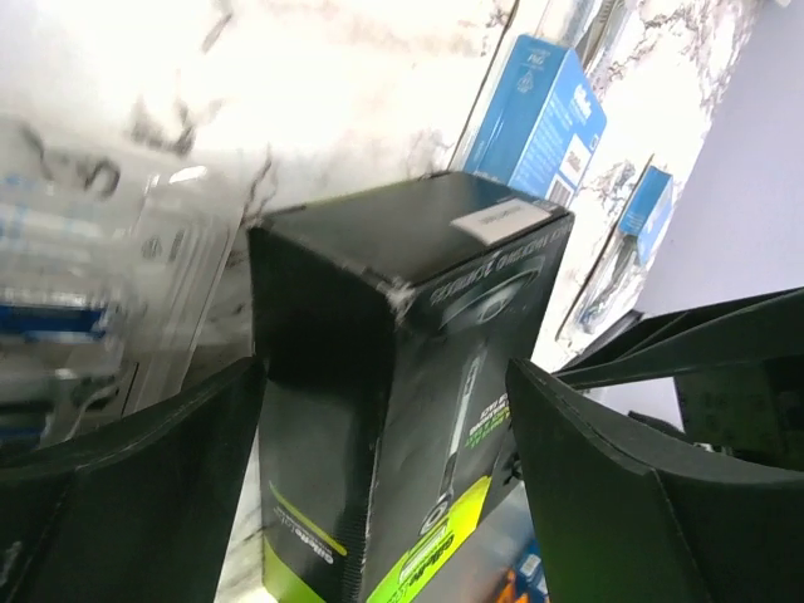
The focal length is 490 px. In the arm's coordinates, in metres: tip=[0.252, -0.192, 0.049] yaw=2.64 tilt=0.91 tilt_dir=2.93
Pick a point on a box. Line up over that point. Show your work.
Box: at (543, 126)
Where the gripper would land: (384, 369)
Error right in the image: about 0.111 m
Error up in the image: about 0.044 m
Image right, in the arm's axes = (cos(yaw), sin(yaw)) = (cos(2.64), sin(2.64)) = (-0.877, 0.481)
Image up, in the arm's axes = (-sin(yaw), cos(yaw)) = (-0.481, -0.877)
Move = error right * image right + error up * image up = 0.111 * (-0.877, 0.481) + 0.044 * (-0.481, -0.877) = (-0.119, 0.015) m
Goal = tip + move = (0.252, -0.192) + (-0.119, 0.015) = (0.133, -0.177) m
Length of the move = sqrt((-0.119)^2 + 0.015^2) = 0.120 m
Lined up before moving (within 0.02 m)? 0.120 >= 0.02, so no
